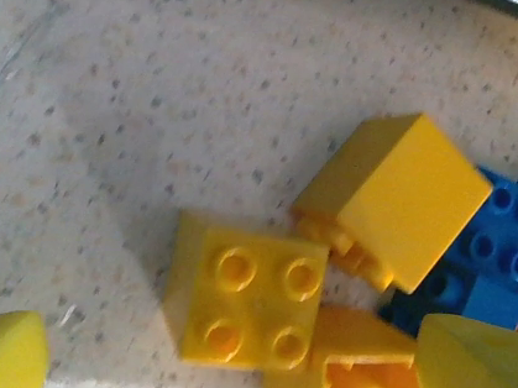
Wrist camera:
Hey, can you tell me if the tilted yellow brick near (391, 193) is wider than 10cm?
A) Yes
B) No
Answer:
B)
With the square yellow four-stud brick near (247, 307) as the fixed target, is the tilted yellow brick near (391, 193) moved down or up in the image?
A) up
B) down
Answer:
B)
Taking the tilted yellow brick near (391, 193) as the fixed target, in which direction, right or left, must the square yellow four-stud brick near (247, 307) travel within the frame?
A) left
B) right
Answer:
B)
